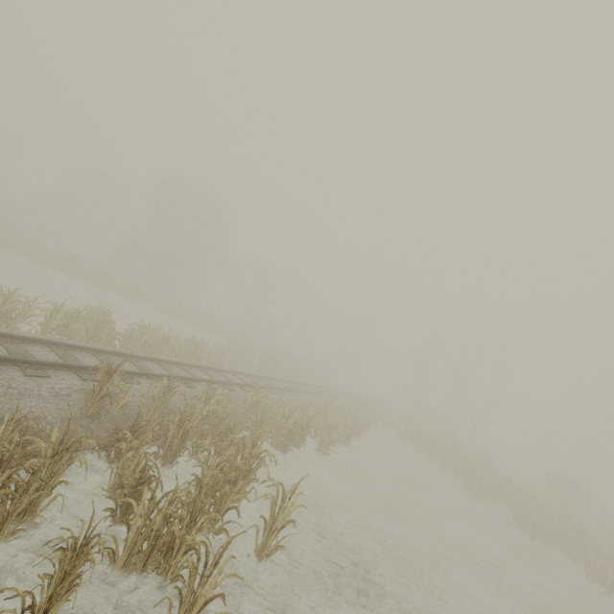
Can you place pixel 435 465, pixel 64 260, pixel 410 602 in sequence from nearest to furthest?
1. pixel 410 602
2. pixel 435 465
3. pixel 64 260

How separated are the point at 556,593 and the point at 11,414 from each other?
1833 cm

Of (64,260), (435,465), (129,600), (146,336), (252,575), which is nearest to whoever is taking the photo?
(129,600)

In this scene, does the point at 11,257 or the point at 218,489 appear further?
the point at 11,257

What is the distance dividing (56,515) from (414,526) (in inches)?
453

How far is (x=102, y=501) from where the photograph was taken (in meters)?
5.92

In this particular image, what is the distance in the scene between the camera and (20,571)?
415 cm

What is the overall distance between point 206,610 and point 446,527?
39.1 ft

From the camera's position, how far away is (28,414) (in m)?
5.91

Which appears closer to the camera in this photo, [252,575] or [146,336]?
[252,575]

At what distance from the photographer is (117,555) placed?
450 cm

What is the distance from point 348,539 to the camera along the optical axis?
862 cm

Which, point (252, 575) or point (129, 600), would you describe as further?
point (252, 575)

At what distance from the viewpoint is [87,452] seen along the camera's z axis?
653 cm

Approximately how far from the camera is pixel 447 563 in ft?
32.7

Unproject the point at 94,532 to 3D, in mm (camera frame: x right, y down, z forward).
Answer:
(-3599, 3826, 5199)

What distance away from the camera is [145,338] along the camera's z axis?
13.5 metres
